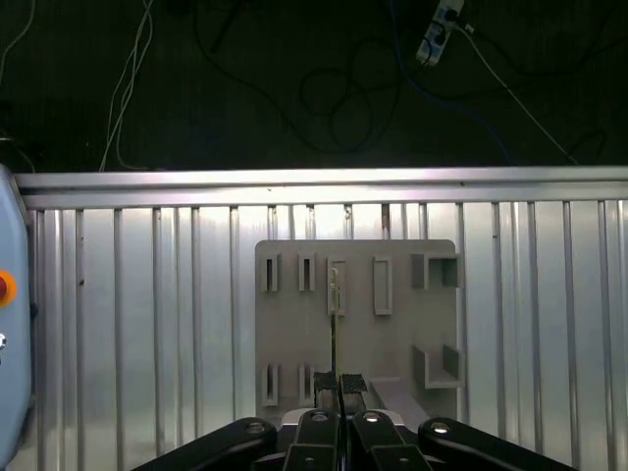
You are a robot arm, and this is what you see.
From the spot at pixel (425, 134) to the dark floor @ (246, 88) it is 1.9 ft.
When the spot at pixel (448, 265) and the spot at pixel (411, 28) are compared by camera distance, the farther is the spot at pixel (411, 28).
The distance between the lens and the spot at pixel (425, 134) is 4.1 ft.
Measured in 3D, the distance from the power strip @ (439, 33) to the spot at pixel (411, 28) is 0.3 ft.
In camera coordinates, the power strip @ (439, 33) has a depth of 4.1 ft.
